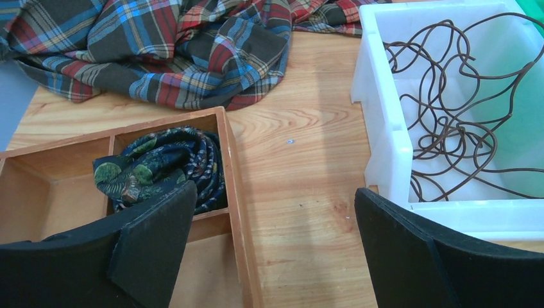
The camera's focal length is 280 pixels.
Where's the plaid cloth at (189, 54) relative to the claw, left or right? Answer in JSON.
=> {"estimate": "left"}
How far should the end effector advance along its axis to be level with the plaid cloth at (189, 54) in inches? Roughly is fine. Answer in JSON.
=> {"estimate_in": 8}
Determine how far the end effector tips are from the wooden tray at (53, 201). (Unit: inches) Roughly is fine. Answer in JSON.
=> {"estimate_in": 8}
